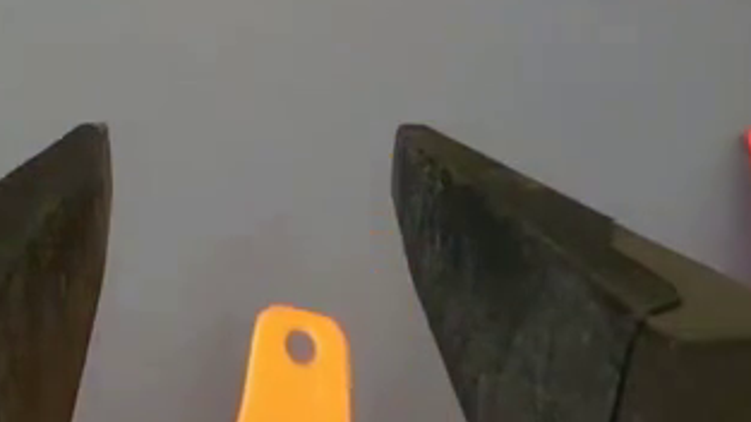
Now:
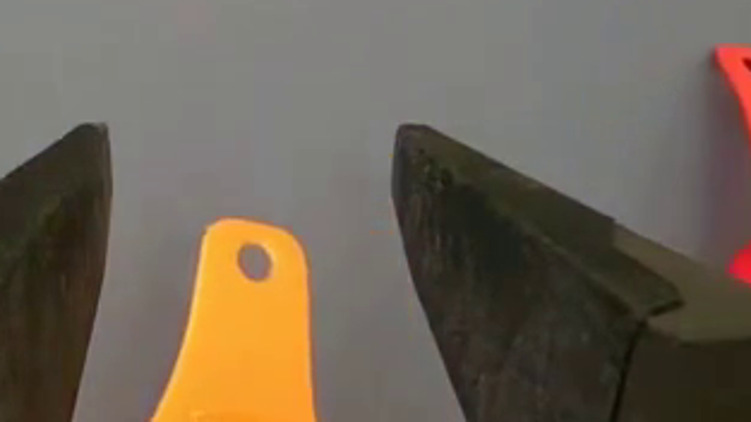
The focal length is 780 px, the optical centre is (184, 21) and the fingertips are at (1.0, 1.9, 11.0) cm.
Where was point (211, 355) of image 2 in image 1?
out of view
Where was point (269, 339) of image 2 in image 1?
[313, 419]
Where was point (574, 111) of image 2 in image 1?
[603, 196]
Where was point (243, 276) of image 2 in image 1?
[290, 361]
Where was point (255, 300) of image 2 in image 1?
[301, 383]
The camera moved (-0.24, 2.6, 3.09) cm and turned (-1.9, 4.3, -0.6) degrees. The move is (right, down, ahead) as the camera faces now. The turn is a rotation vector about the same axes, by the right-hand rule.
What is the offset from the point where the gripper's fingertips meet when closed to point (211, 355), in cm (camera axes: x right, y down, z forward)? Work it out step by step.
In image 1: out of view, so can't triangulate
Depth ≈ 18.2 cm
Right of the camera = (x - centre x) × depth / focal length = (211 - 184) × 18.2 / 780 = 0.6 cm
Down from the camera = (y - centre y) × depth / focal length = (355 - 21) × 18.2 / 780 = 7.8 cm
Offset = (right, down, depth) - fingertips = (0.6, 7.8, 18.2) - (1.0, 1.9, 11.0) = (-0.4, 5.9, 7.2) cm
Would the fingertips close on that exact spot? no
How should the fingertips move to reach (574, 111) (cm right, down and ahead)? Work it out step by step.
In image 1: (603, 196)
Lens distortion: small
With the camera's turn undone = (603, 196) rotated by (1.9, -4.3, 0.6) degrees = (526, 167)
Parallax in y = 167 - 111 = 56 px
Pixels from centre = 167 - 21 = 146 px
Depth = (focal length × move down - pixels from centre × move ahead) / parallax = (780 × 2.6 - 146 × 3.09) / 56 = (2028 - 451.14) / 56 = 1576.86 / 56 = 28.2 cm
Right of the camera = (x - centre x) × depth / focal length = (574 - 184) × 28.2 / 780 = 14.1 cm
Down from the camera = (y - centre y) × depth / focal length = (111 - 21) × 28.2 / 780 = 3.3 cm
Offset = (right, down, depth) - fingertips = (14.1, 3.3, 28.2) - (1.0, 1.9, 11.0) = (13.1, 1.4, 17.2) cm
Would the fingertips close on that exact spot? no
